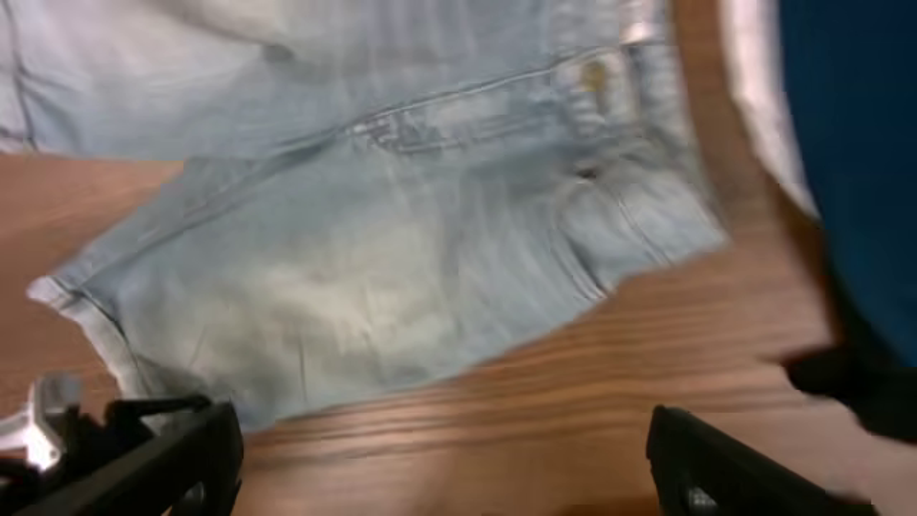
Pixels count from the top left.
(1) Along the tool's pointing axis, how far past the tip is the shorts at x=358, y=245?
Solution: 10.3 inches
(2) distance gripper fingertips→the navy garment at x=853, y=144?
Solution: 12.5 inches
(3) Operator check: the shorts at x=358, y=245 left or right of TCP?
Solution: left
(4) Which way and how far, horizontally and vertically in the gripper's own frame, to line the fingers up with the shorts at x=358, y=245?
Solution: 3.0 inches left, 2.9 inches down
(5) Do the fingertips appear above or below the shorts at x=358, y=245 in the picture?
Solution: below
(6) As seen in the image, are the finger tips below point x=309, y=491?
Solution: no
